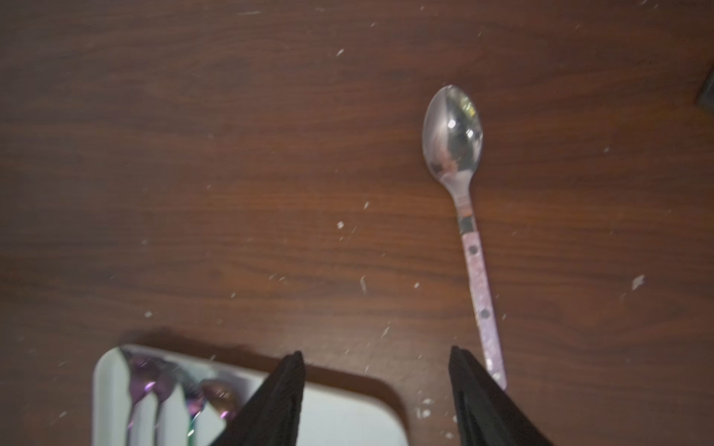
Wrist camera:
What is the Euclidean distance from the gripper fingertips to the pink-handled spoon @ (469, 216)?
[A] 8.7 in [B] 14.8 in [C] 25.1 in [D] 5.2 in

[D] 5.2 in

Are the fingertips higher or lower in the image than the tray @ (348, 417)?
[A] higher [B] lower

[A] higher

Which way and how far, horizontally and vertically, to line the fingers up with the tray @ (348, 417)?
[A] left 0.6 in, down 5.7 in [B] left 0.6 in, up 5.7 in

[A] left 0.6 in, down 5.7 in

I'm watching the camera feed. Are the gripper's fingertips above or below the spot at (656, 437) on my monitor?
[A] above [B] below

[A] above

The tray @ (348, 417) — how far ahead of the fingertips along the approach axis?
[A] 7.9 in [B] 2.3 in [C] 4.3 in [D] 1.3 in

[B] 2.3 in

